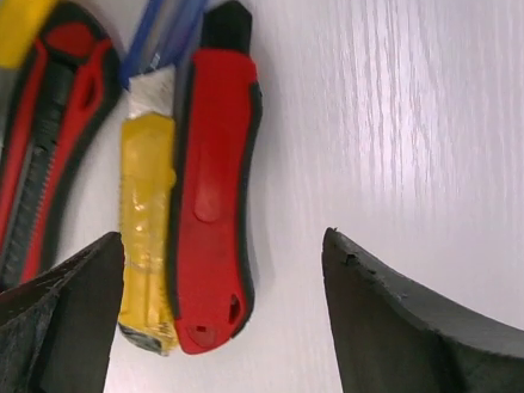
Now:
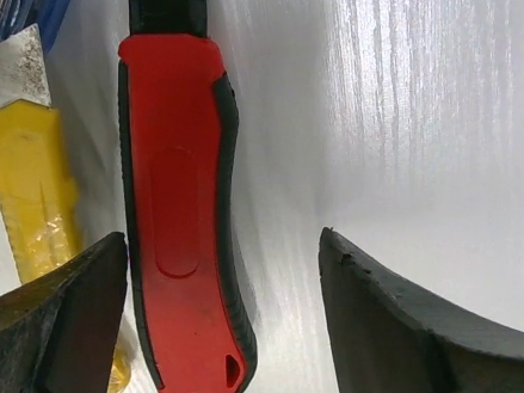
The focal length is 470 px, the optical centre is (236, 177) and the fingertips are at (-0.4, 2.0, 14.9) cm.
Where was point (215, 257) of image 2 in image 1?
[234, 211]
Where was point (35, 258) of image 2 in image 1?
[137, 223]
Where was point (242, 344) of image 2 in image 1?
[245, 286]
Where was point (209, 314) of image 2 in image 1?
[224, 257]
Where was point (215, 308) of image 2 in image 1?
[229, 253]
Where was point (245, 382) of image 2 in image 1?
[242, 322]
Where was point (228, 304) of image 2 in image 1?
[239, 250]
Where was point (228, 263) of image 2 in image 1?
[242, 217]
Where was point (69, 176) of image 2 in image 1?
[171, 165]
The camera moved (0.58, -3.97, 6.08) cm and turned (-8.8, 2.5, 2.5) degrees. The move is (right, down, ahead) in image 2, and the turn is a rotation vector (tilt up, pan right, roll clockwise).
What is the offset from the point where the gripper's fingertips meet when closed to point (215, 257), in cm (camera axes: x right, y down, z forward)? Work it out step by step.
Same point in image 1: (234, 211)
Lens distortion: small
Corrected for the turn = (234, 211) rotated by (8.8, -2.5, -2.5) degrees = (213, 139)
Shift in y = 139 - 257 = -118 px
Pixels from centre = 139 - 177 = -38 px
Depth = (focal length * move down - pixels from centre * move ahead) / shift = (470 * (-3.97) - (-38) * 6.08) / (-118) = (-1865.9 - (-231.04)) / (-118) = -1634.86 / (-118) = 13.9 cm
Right of the camera = (x - centre x) * depth / focal length = (215 - 236) * 13.9 / 470 = -0.6 cm
Down from the camera = (y - centre y) * depth / focal length = (257 - 177) * 13.9 / 470 = 2.4 cm
From the fingertips = (right, down, depth) - fingertips = (-0.6, 2.4, 13.9) - (-0.4, 2.0, 14.9) = (-0.2, 0.4, -1.0) cm
If I closed now, would that point be between the fingertips? yes
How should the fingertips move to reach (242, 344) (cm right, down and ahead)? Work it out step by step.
Same point in image 1: (245, 286)
Lens distortion: small
Corrected for the turn = (245, 286) rotated by (8.8, -2.5, -2.5) degrees = (228, 212)
Shift in y = 212 - 344 = -132 px
Pixels from centre = 212 - 177 = 35 px
Depth = (focal length * move down - pixels from centre * move ahead) / shift = (470 * (-3.97) - 35 * 6.08) / (-132) = (-1865.9 - 212.8) / (-132) = -2078.7 / (-132) = 15.7 cm
Right of the camera = (x - centre x) * depth / focal length = (242 - 236) * 15.7 / 470 = 0.2 cm
Down from the camera = (y - centre y) * depth / focal length = (344 - 177) * 15.7 / 470 = 5.6 cm
From the fingertips = (right, down, depth) - fingertips = (0.2, 5.6, 15.7) - (-0.4, 2.0, 14.9) = (0.6, 3.6, 0.8) cm
If I closed now, would that point be between the fingertips? no
